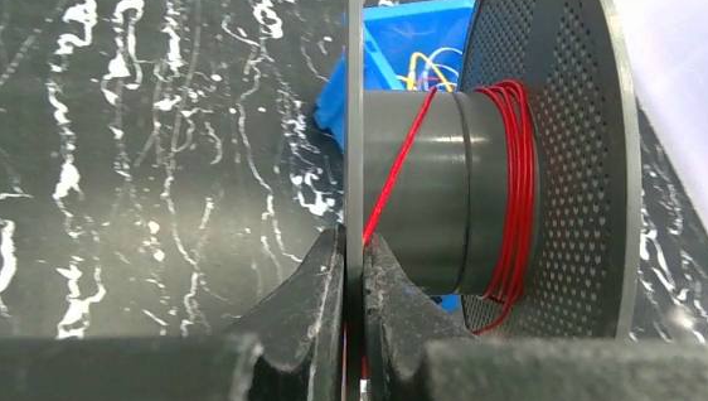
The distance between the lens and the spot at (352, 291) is 12 centimeters.
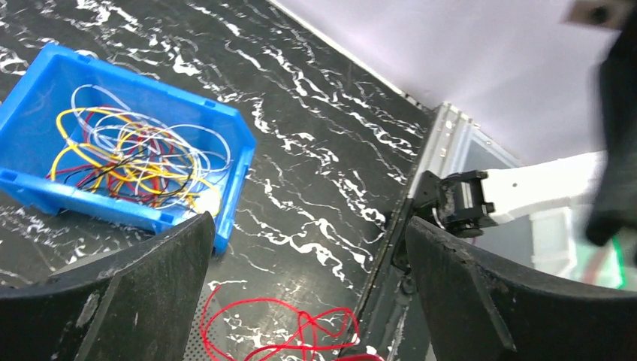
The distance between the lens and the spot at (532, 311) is 6 centimeters.
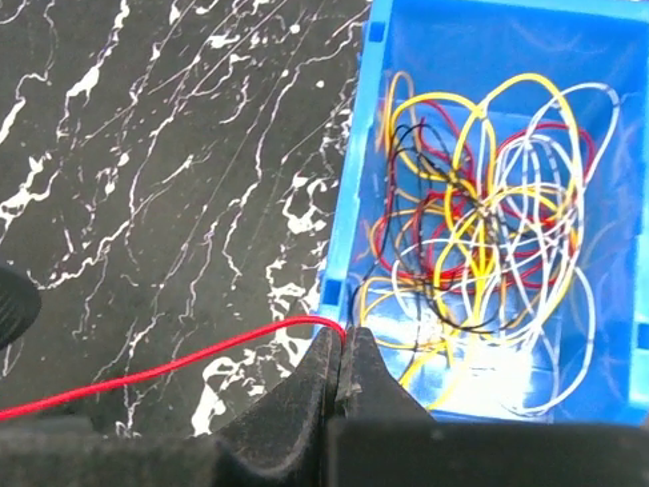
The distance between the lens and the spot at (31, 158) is 42 centimeters.
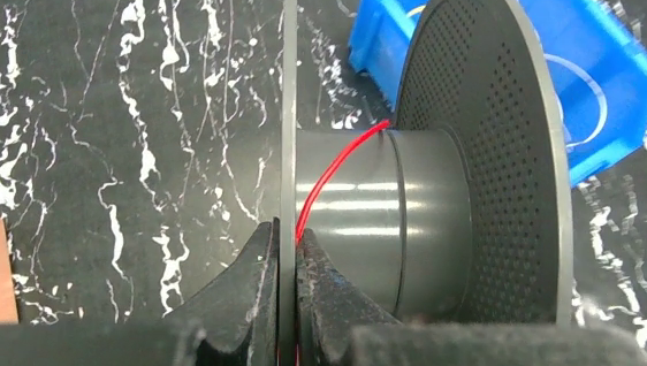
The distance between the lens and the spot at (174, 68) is 46 centimeters.
